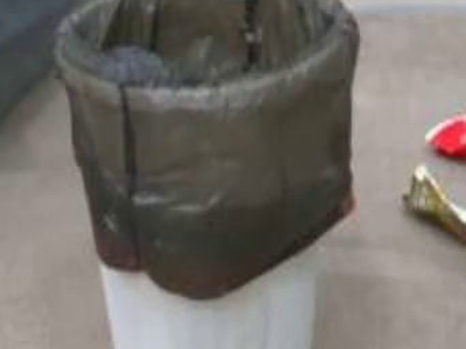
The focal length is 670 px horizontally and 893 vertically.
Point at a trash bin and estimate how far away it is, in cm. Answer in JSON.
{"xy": [202, 258], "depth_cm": 49.6}
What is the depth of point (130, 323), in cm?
58.3
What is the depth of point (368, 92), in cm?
112.5
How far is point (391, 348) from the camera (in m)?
0.660
